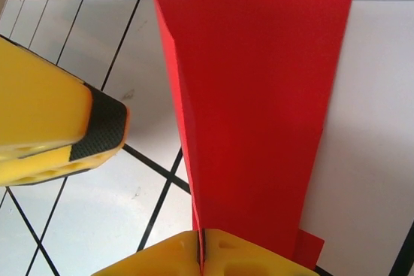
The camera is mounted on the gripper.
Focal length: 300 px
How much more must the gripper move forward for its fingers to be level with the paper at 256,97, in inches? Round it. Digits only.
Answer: 2
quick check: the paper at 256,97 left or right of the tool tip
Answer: right
